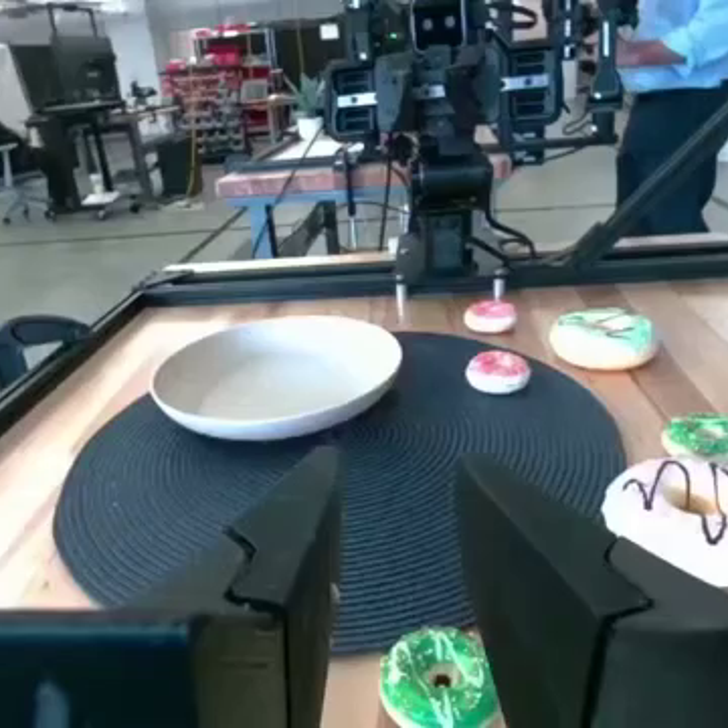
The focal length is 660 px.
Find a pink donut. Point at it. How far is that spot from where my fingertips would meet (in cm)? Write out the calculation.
Where the fingertips would meet: pixel (412, 485), depth ≈ 11.0 cm
Pink donut: pixel (490, 316), depth ≈ 62.8 cm
Ahead = object depth − fingertip depth = 62.8 − 11.0 = 51.8 cm
Right of the fingertips ≈ 12.2 cm
Down from the fingertips ≈ -7.2 cm
Distance = √(ahead² + right² + down²) = √(51.8² + 12.2² + (-7.2)²) = 53.7 cm
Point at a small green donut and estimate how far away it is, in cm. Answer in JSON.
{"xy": [700, 435], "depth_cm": 40.3}
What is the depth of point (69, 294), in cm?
366.0
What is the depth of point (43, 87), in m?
4.619
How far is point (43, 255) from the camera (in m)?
4.460
